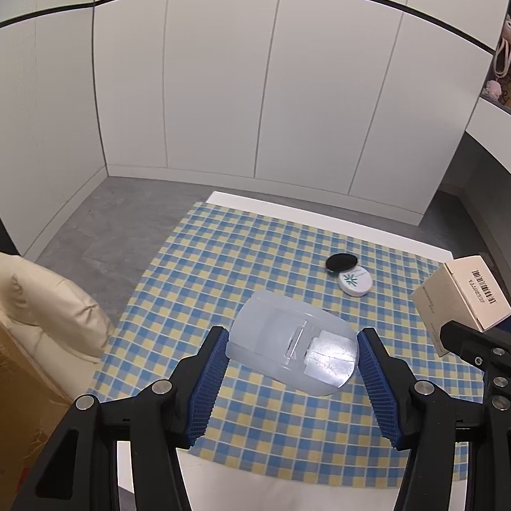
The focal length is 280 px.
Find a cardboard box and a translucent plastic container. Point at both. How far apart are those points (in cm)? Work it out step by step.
Cardboard box: pixel (461, 292), depth ≈ 14.5 cm
Translucent plastic container: pixel (286, 338), depth ≈ 11.0 cm
Gap across the image ≈ 10.7 cm
Depth gap = 14.5 − 11.0 = 3.5 cm
Distance = √(gap across the image² + depth gap²) = √(10.7² + 3.5²) = 11.3 cm
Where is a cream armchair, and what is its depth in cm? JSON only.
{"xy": [56, 322], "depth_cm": 27.5}
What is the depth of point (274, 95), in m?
0.993
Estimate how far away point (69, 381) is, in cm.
28.6
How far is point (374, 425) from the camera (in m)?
0.291
